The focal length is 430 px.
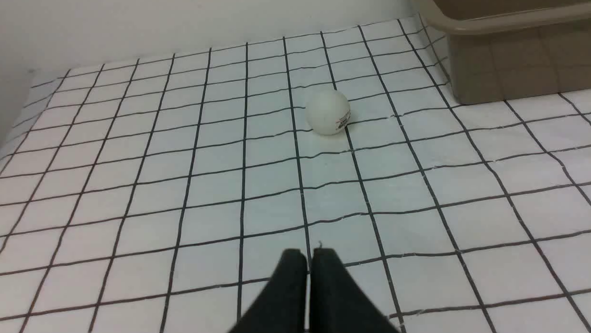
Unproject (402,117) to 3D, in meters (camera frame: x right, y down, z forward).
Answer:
(0.097, -0.044, 0.393)

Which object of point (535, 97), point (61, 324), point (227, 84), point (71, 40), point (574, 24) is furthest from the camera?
point (71, 40)

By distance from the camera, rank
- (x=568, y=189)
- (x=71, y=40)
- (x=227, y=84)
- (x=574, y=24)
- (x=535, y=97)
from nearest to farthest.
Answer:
(x=568, y=189) → (x=574, y=24) → (x=535, y=97) → (x=227, y=84) → (x=71, y=40)

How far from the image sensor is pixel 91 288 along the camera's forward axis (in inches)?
11.70

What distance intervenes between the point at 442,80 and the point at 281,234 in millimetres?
239

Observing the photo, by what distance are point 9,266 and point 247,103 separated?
25.0 cm

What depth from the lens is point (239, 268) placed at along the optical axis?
292 mm

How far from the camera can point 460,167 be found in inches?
13.11

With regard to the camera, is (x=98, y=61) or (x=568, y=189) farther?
(x=98, y=61)

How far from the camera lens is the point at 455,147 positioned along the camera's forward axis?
35.2 centimetres

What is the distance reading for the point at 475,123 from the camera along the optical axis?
0.371 m

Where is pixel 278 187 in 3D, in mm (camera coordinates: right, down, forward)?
(-13, 17, 346)

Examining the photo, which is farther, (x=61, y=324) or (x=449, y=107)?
(x=449, y=107)

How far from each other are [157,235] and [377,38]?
0.346m

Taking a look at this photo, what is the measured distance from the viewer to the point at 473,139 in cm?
35.6

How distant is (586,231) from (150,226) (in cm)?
30.4

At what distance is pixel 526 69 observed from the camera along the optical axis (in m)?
0.360

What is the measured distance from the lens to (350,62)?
0.484 meters

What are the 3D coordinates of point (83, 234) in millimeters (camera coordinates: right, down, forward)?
(-165, 53, 338)

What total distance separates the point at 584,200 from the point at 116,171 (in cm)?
37.2

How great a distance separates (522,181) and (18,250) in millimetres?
382

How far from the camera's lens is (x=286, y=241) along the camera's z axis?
30.3 cm

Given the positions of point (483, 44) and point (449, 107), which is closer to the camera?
point (483, 44)
